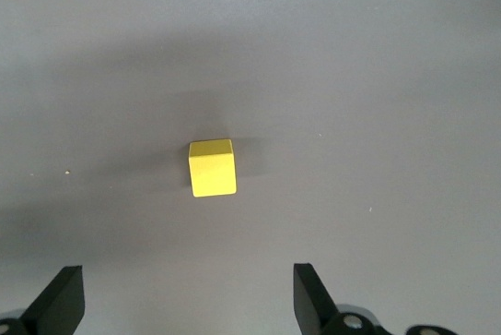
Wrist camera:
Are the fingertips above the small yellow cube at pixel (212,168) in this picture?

No.

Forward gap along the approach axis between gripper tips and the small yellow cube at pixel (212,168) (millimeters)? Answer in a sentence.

Depth-wise, along the approach, the small yellow cube at pixel (212,168) lies in front of the fingers by 230 millimeters.

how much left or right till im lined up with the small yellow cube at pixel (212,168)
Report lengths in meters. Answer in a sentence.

The horizontal offset in the image from the tool tip to the small yellow cube at pixel (212,168) is 0.013 meters to the right.

